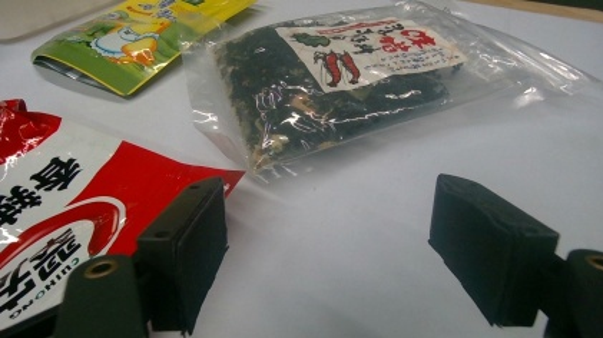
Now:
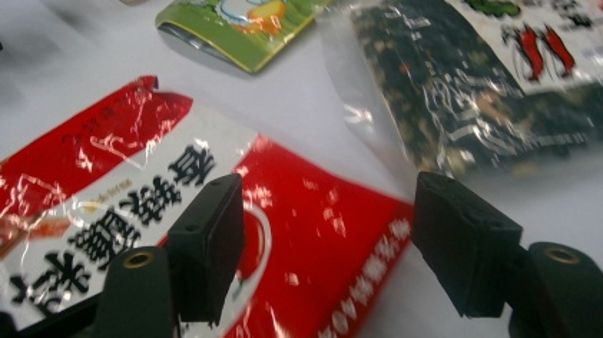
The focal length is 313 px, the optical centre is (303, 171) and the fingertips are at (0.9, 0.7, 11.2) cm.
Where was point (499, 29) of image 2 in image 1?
[312, 53]
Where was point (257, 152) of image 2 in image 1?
[119, 156]
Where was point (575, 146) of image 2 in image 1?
[357, 126]
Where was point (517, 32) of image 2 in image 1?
[325, 55]
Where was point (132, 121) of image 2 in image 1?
out of view
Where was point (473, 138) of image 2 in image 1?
[288, 125]
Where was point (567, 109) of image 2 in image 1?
[353, 103]
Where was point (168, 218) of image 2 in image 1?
[24, 219]
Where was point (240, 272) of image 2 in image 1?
[91, 251]
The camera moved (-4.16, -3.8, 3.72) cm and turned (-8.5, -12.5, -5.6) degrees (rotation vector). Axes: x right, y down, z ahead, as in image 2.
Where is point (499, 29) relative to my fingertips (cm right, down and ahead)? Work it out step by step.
In image 1: (312, 53)
Lens distortion: small
With the camera's turn undone = (312, 53) rotated by (8.5, 12.5, 5.6) degrees = (401, -4)
Parallax in x = 401 - 499 = -98 px
Pixels from centre = 401 - 303 = 98 px
Depth = (focal length * move right - pixels from centre * move ahead) / parallax = (313 * (-4.16) - 98 * 3.72) / (-98) = (-1302.08 - 364.56) / (-98) = -1666.64 / (-98) = 17.0 cm
Right of the camera ≈ 10.8 cm
Down from the camera ≈ -7.8 cm
Offset = (right, down, depth) - fingertips = (10.8, -7.8, 17.0) - (0.9, 0.7, 11.2) = (9.9, -8.5, 5.8) cm
Between the fingers? no
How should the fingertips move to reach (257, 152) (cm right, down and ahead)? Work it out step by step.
In image 1: (119, 156)
Lens distortion: small
With the camera's turn undone = (119, 156) rotated by (8.5, 12.5, 5.6) degrees = (203, 99)
Parallax in x = 203 - 257 = -54 px
Pixels from centre = 203 - 303 = -100 px
Depth = (focal length * move right - pixels from centre * move ahead) / parallax = (313 * (-4.16) - (-100) * 3.72) / (-54) = (-1302.08 - (-372)) / (-54) = -930.08 / (-54) = 17.2 cm
Right of the camera = (x - centre x) * depth / focal length = (257 - 303) * 17.2 / 313 = -2.5 cm
Down from the camera = (y - centre y) * depth / focal length = (152 - 171) * 17.2 / 313 = -1.0 cm
Offset = (right, down, depth) - fingertips = (-2.5, -1.0, 17.2) - (0.9, 0.7, 11.2) = (-3.4, -1.7, 6.0) cm
Between the fingers? no
